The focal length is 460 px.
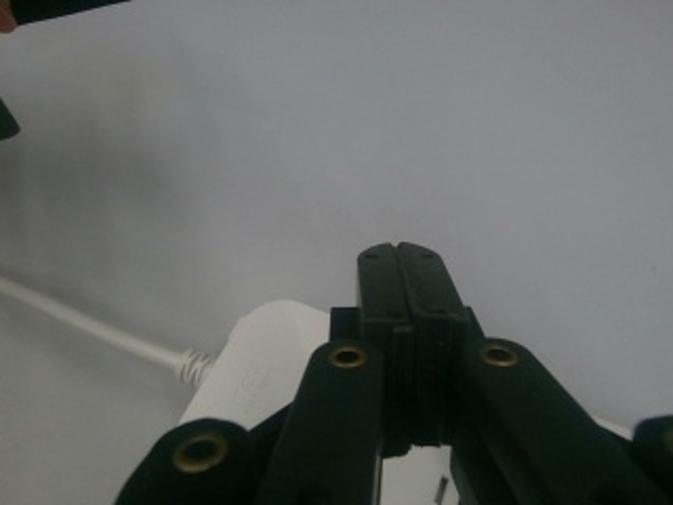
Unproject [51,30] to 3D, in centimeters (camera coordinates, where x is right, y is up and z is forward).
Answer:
(-20.8, 16.3, 33.7)

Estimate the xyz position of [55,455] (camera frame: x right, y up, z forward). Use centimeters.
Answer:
(-10.4, -7.5, 17.1)

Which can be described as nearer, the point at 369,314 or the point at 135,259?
the point at 369,314

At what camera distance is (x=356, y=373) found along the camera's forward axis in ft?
0.220

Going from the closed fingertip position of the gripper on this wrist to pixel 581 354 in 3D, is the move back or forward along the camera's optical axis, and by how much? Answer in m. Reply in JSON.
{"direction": "forward", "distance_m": 0.073}

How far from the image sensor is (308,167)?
0.825 feet

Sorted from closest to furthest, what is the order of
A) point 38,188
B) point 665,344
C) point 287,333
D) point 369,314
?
point 369,314 → point 287,333 → point 665,344 → point 38,188

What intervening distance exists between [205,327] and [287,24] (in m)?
0.243

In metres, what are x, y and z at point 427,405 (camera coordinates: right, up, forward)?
(0.015, -0.026, 0.076)

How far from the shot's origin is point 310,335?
0.528 ft

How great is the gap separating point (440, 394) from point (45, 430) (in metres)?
0.169

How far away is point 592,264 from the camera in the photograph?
210mm

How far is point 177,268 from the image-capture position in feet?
0.711

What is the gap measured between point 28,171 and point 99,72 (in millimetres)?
91

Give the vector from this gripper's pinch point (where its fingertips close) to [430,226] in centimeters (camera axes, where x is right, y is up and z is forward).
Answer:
(3.5, 1.9, 11.4)

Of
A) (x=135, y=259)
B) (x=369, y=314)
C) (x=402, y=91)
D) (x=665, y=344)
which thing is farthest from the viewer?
(x=402, y=91)

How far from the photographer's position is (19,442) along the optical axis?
0.174m

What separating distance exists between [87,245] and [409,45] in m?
0.240

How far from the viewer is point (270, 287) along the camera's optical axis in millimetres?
210

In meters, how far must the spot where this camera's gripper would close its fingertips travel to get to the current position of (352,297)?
0.093

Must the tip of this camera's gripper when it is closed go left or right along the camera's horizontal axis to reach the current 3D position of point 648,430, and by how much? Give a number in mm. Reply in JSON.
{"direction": "right", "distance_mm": 27}

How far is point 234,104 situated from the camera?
28.4 centimetres

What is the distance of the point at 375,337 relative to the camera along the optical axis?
7.6cm

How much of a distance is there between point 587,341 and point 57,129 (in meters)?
0.306

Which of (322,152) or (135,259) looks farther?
(322,152)

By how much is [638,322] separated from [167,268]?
0.695 ft

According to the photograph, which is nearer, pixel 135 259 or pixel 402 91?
pixel 135 259
